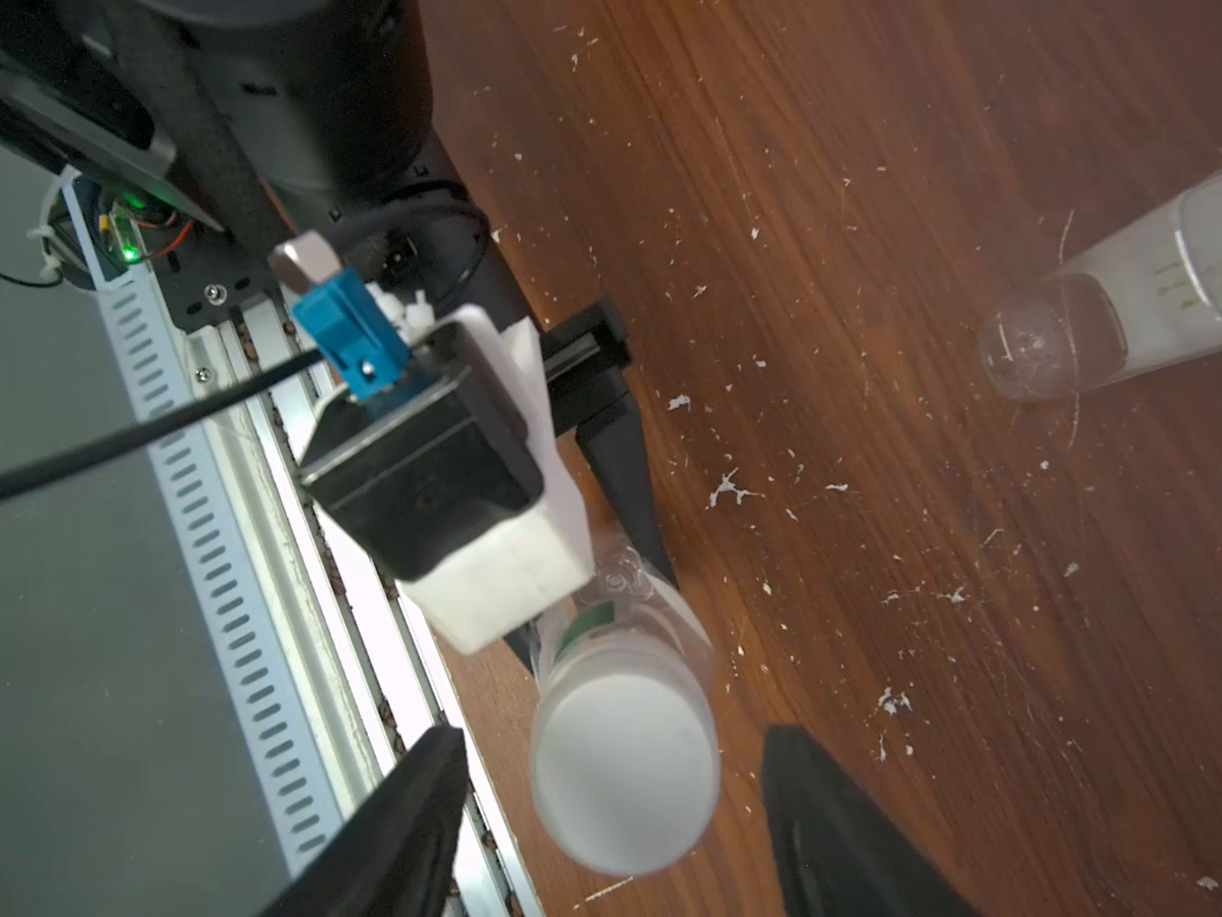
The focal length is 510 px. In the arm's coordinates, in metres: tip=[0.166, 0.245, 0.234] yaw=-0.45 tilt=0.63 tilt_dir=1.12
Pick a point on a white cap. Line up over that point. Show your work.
White cap: at (628, 785)
Going straight down, the gripper lands at: (595, 745)
Error right in the image ~ 0.007 m
Error up in the image ~ -0.007 m
Image right, in the arm's axes = (cos(yaw), sin(yaw)) = (cos(-0.45), sin(-0.45)) = (0.900, -0.435)
Image up, in the arm's axes = (-sin(yaw), cos(yaw)) = (0.435, 0.900)
Move = error right * image right + error up * image up = 0.007 * (0.900, -0.435) + (-0.007) * (0.435, 0.900) = (0.003, -0.009) m
Goal = tip + move = (0.166, 0.245) + (0.003, -0.009) = (0.169, 0.236) m
Distance to move = sqrt(0.003**2 + (-0.009)**2) = 0.009 m
Lined up to begin with (within 0.02 m)? 0.009 < 0.02, so yes
